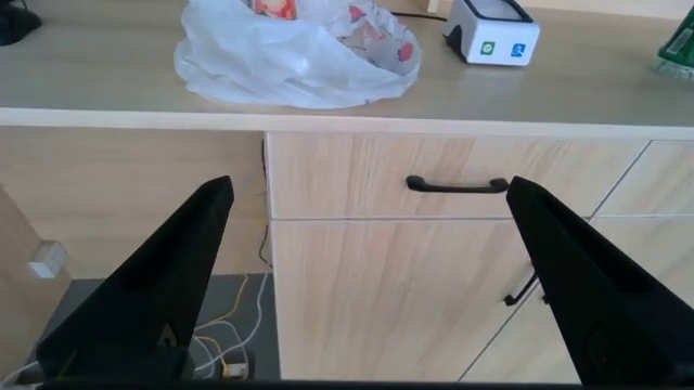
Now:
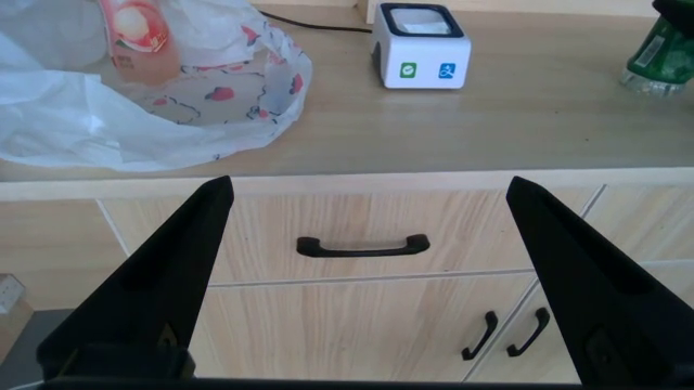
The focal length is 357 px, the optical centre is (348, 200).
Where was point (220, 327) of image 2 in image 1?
[316, 262]
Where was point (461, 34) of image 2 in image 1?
[531, 20]
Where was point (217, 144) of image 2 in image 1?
[371, 90]
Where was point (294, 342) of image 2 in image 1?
[371, 280]
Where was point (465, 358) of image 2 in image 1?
[508, 303]
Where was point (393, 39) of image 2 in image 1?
[478, 21]
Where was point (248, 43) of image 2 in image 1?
[352, 21]
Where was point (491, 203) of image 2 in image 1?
[561, 153]
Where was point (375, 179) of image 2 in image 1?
[483, 125]
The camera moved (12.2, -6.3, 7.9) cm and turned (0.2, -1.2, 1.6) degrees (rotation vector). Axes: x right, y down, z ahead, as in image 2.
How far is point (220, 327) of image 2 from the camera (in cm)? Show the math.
In image 1: (316, 262)
Lens distortion: small
Corrected for the turn = (316, 262) rotated by (-0.2, 1.2, -1.6) degrees = (325, 264)
Disparity in x = 325 - 220 = 105 px
Pixels from centre = 325 - 348 = -23 px
Depth = (focal length · move right - pixels from centre · move ahead) / disparity = (357 · 12.2 - (-23) · 7.9) / 105 = (4355.4 - (-181.7)) / 105 = 4537.1 / 105 = 43.2 cm
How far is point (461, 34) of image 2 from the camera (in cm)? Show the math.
In image 1: (531, 20)
Lens distortion: small
Corrected for the turn = (531, 20) rotated by (-0.2, 1.2, -1.6) degrees = (535, 14)
Disparity in x = 535 - 461 = 74 px
Pixels from centre = 535 - 348 = 187 px
Depth = (focal length · move right - pixels from centre · move ahead) / disparity = (357 · 12.2 - 187 · 7.9) / 74 = (4355.4 - 1477.3) / 74 = 2878.1 / 74 = 38.9 cm
